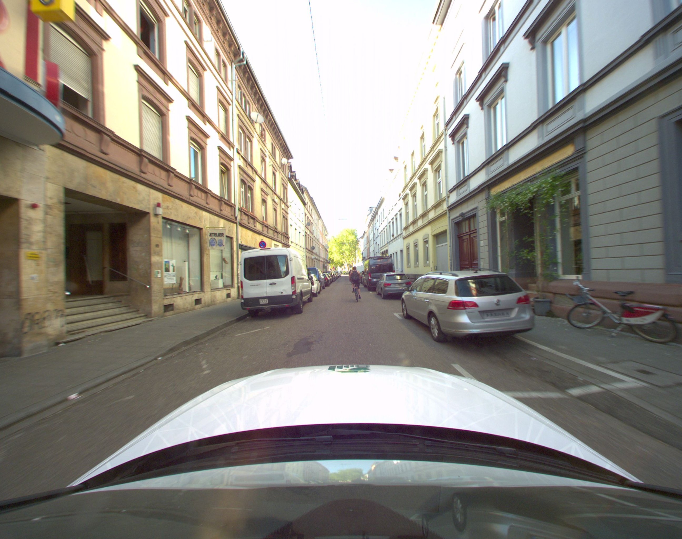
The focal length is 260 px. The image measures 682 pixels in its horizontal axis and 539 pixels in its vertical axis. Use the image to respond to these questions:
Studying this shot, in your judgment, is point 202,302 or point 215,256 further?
point 215,256

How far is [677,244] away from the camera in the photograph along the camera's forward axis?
4.34 metres

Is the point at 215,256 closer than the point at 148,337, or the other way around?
the point at 148,337

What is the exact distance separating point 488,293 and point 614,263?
3.04 meters

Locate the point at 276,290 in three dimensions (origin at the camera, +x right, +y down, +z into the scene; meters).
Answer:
(-2.40, 0.77, 8.91)

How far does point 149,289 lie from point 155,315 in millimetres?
872

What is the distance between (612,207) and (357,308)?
7815 millimetres

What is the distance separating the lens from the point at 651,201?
15.3 feet

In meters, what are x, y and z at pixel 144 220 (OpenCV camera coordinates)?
(-6.46, -1.51, 8.20)

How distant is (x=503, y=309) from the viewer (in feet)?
15.5

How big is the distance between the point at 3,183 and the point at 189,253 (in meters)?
6.78

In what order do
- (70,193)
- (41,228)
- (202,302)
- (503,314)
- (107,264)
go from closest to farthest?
(503,314) → (41,228) → (70,193) → (107,264) → (202,302)

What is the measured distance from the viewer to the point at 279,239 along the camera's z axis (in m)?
24.1

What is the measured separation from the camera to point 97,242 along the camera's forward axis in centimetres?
860

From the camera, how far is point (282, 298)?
888 cm

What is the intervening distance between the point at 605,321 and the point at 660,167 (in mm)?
3024

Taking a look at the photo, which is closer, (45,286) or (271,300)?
(45,286)

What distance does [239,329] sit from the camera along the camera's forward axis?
7.77 meters

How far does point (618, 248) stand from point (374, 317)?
596cm

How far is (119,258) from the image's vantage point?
8441 mm

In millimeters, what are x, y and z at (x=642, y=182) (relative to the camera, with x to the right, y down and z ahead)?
(5583, -1581, 4798)

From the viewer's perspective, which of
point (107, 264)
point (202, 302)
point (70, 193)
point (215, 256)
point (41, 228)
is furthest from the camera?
point (215, 256)

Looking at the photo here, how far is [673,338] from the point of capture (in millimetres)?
4321
